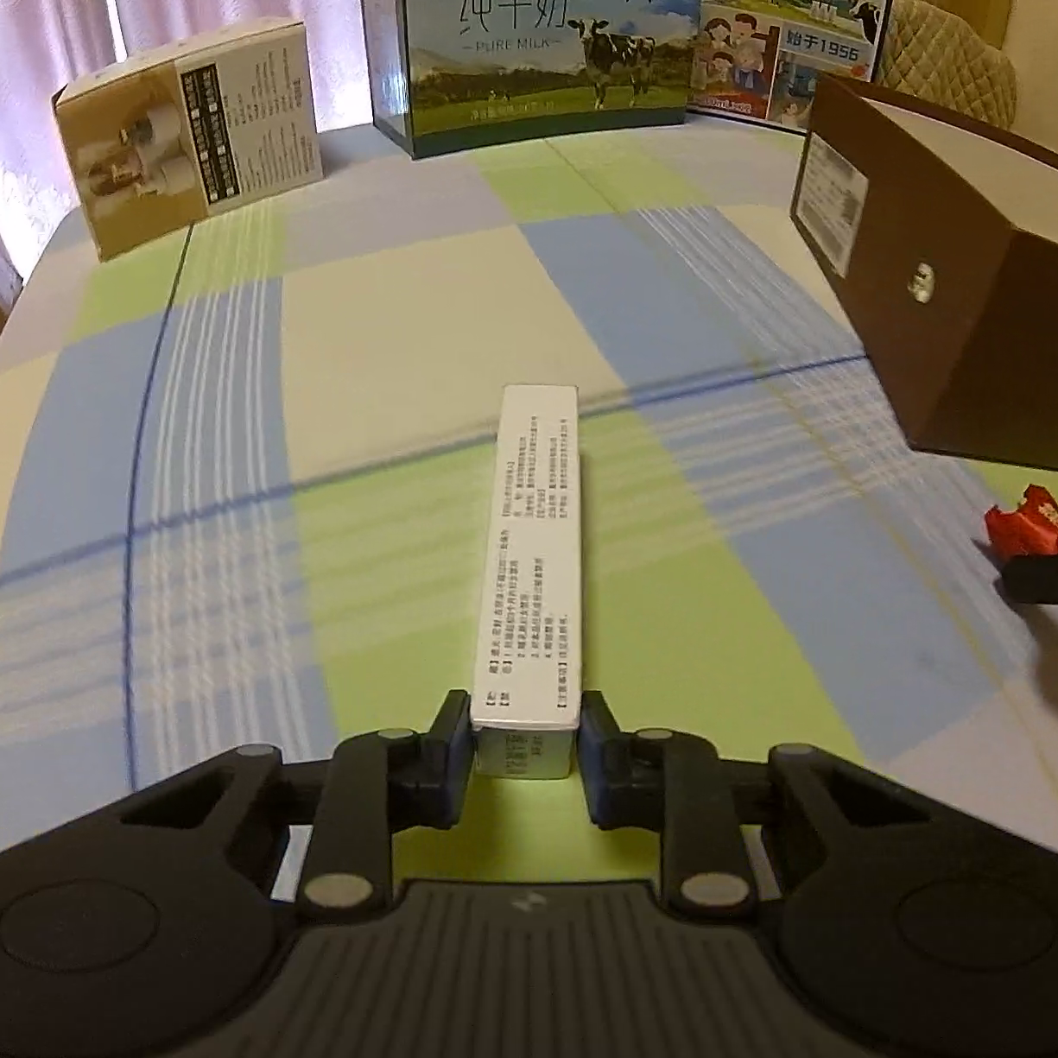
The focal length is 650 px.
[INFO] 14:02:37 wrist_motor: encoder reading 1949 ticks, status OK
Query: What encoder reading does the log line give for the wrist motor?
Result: 1949 ticks
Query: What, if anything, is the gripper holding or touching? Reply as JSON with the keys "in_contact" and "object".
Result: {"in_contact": true, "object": "long white box with printed text"}
Query: Would a 1.4 cm slot accommodate the long white carton near <536, 536> widthwise? Reply YES or NO.
Result: NO.
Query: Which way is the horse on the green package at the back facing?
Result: The animal pictured on that package is a black-and-white cow, not a horse.
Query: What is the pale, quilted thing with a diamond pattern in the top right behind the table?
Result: It looks like a chair back
